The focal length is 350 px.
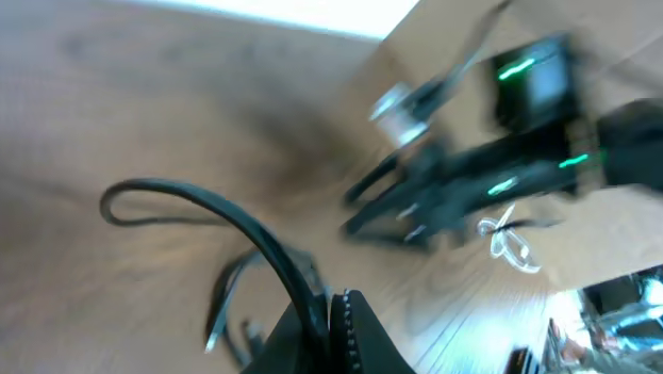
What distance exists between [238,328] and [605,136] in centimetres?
33.9

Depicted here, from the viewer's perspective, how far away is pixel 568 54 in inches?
9.95

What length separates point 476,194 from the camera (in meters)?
0.287

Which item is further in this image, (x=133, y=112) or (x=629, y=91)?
(x=629, y=91)

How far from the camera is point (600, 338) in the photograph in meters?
2.915

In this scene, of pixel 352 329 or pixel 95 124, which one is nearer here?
pixel 352 329

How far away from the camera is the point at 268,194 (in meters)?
0.423

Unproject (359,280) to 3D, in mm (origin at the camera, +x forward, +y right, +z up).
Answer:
(447, 36, -121)

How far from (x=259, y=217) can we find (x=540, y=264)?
0.797 meters

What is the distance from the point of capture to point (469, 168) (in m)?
0.290

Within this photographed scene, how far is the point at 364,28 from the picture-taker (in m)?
0.866

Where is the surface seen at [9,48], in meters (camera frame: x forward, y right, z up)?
(0.312, -0.294, 0.126)

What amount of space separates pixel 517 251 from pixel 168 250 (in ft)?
2.581

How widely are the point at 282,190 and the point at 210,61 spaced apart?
210mm

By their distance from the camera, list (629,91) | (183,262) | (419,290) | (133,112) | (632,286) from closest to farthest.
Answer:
1. (183,262)
2. (133,112)
3. (419,290)
4. (629,91)
5. (632,286)

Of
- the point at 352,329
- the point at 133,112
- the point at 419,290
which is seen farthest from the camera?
the point at 419,290

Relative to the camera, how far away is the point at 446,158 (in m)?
0.302

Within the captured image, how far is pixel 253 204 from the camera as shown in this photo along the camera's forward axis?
1.314ft

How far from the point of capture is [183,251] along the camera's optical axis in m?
0.321

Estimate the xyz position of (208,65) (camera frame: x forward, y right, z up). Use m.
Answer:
(0.469, -0.168, 0.165)

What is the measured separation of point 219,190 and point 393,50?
0.767 metres

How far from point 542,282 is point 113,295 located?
88.7cm

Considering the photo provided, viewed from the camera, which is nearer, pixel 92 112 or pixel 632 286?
pixel 92 112
